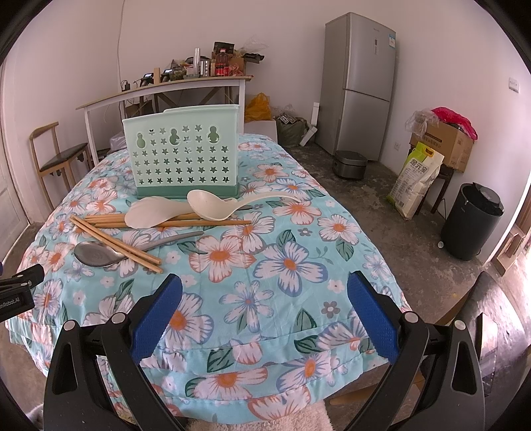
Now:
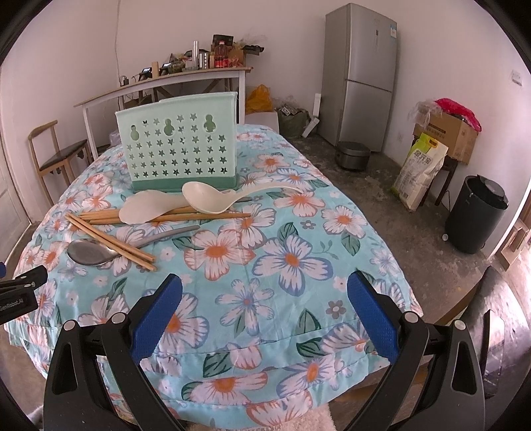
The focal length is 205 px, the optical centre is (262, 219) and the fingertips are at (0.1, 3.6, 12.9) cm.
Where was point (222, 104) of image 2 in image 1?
[226, 116]
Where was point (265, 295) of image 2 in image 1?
[265, 296]
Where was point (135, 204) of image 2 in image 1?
[140, 209]
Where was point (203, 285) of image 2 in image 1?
[207, 286]
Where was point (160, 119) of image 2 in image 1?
[166, 129]
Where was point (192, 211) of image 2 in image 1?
[196, 217]
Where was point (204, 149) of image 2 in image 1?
[207, 158]
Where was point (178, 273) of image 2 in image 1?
[181, 274]
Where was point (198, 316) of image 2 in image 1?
[203, 314]
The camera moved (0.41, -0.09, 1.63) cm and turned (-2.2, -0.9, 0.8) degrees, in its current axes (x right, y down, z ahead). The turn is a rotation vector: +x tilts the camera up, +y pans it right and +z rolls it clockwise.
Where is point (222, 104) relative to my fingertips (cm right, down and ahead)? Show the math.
Match in image 1: (226, 116)
Lens distortion: too large to triangulate
Estimated depth ≈ 22.7 cm
Right of the camera ≈ -5.2 cm
Down from the camera ≈ -14.7 cm
Offset = (right, down, depth) - fingertips = (-5.2, -14.7, 22.7) - (0.1, 3.6, 12.9) = (-5.3, -18.3, 9.8) cm
Between the fingers? no
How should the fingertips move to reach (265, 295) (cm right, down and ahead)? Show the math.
Match in image 1: (265, 296)
Lens distortion: small
Without the rotation = (265, 296) rotated by (2.2, 0.9, -0.8) degrees = (269, 287)
Shift in y = 287 - 295 = -8 px, too small to triangulate
Estimated depth ≈ 16.4 cm
Right of the camera ≈ 0.2 cm
Down from the camera ≈ 6.5 cm
Offset = (right, down, depth) - fingertips = (0.2, 6.5, 16.4) - (0.1, 3.6, 12.9) = (0.1, 2.9, 3.5) cm
Between the fingers? no
